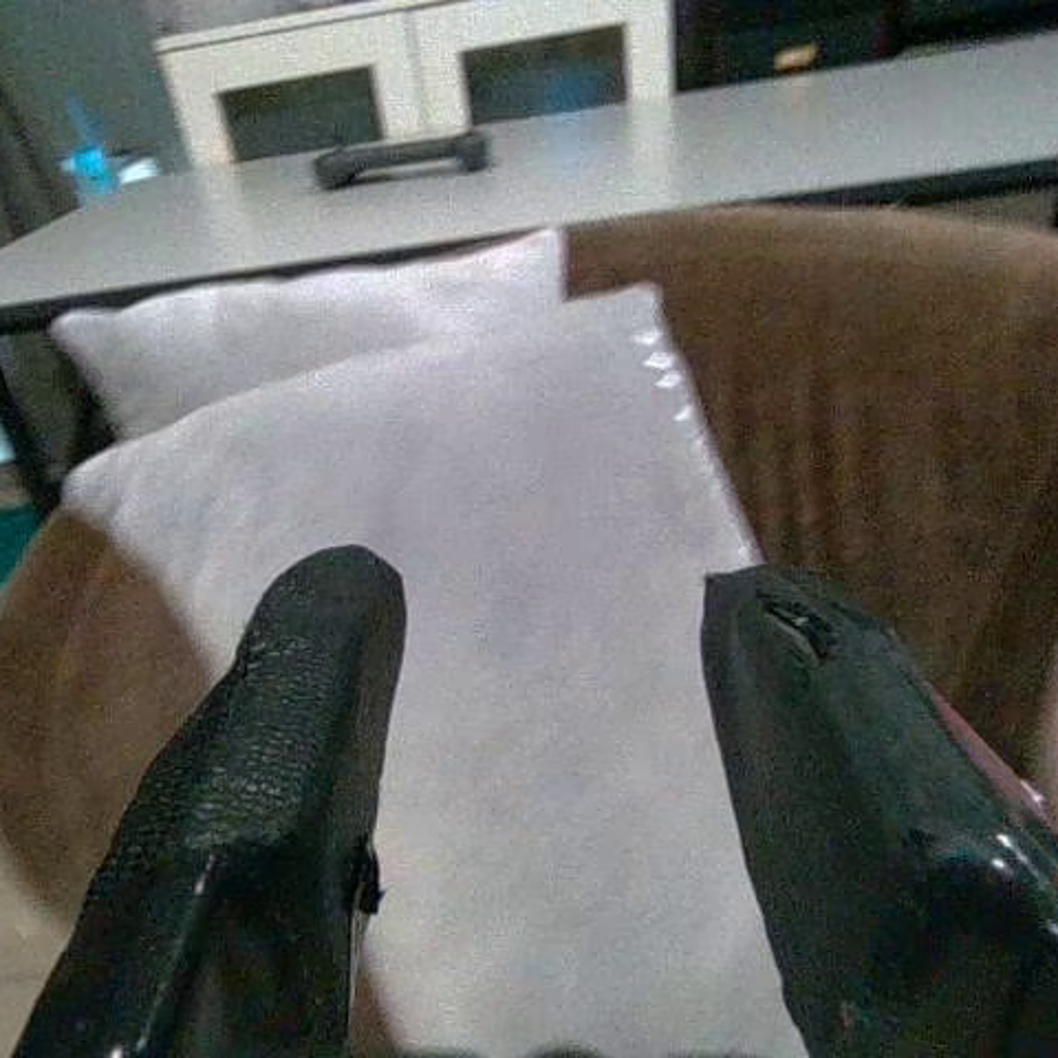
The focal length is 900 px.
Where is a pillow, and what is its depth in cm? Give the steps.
Pixel: (162, 358)
Endpoints: (87, 377), (562, 282)
Span in pixels = √((562 - 87)² + (377 - 282)²) = 484 px
Actual span ≈ 26.1 cm
Distance from the camera = focal length × actual span / span in pixels = 900 × 26.1 / 484 = 48.5 cm
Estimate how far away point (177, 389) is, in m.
0.448
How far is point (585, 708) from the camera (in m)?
0.349
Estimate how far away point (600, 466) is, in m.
0.374
